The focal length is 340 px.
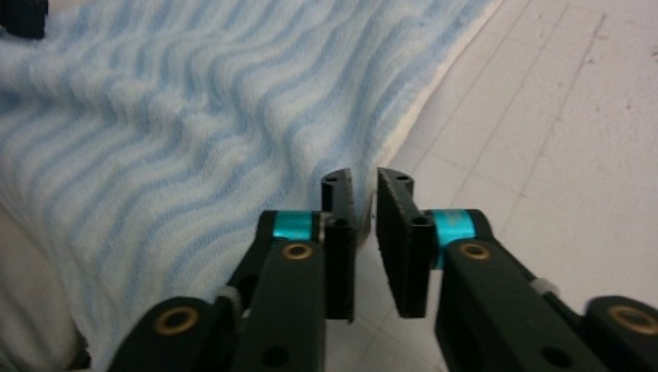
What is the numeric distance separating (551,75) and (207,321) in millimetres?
187

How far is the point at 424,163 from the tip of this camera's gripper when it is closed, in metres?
0.04

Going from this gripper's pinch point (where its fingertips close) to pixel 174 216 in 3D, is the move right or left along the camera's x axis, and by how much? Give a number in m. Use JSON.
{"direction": "left", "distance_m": 0.062}

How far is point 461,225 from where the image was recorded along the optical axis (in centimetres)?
7.9

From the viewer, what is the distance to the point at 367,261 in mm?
105

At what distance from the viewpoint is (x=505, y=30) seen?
18.6 centimetres

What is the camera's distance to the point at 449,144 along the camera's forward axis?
0.14 metres

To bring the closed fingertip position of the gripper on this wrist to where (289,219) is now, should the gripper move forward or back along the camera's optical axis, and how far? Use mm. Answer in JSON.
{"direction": "back", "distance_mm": 30}

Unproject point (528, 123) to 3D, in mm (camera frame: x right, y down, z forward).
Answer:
(89, -28, 148)

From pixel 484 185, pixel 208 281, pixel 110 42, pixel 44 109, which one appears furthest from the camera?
pixel 110 42

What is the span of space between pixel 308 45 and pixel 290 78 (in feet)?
0.09

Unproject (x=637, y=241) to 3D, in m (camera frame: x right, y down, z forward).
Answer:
(0.107, 0.019, 0.116)

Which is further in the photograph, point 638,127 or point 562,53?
point 562,53

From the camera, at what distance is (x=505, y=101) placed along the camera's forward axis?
15.6 cm

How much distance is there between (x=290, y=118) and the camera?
0.15 m

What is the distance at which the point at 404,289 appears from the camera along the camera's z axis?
3.00 inches

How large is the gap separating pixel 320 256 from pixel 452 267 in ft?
0.08

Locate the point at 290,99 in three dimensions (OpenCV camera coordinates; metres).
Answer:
(-0.017, -0.041, 0.159)

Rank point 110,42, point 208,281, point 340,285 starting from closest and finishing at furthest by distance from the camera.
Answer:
point 340,285
point 208,281
point 110,42

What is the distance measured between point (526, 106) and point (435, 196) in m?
0.07

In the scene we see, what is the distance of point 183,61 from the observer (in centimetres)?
18.2

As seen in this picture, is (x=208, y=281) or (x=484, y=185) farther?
(x=484, y=185)

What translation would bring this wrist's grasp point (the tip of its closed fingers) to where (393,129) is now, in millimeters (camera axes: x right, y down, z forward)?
(15, -30, 13)

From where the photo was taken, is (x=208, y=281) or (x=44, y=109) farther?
(x=44, y=109)

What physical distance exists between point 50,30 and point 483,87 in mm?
249

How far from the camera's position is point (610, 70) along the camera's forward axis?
0.16 metres

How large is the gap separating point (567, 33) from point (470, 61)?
0.06m
